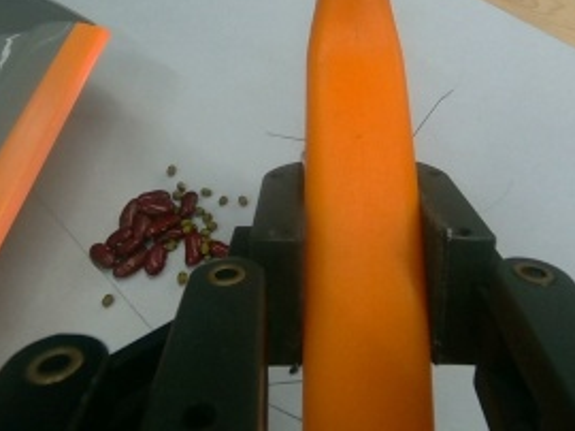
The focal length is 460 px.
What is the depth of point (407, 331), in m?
0.077
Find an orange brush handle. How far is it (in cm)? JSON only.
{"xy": [365, 289], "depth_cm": 8.1}
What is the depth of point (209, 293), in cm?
6.7
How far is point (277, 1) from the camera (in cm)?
31.5
